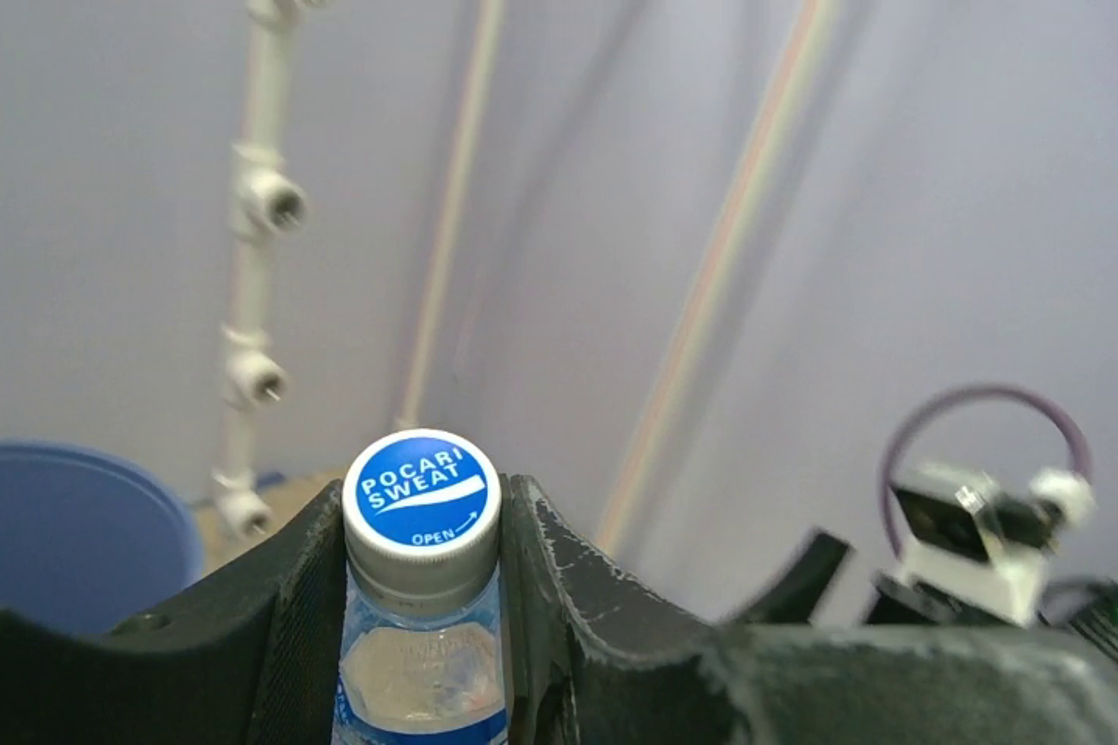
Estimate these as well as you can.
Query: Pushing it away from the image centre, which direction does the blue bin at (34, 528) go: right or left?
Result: Left.
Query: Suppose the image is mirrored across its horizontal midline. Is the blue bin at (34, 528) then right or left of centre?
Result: Left.
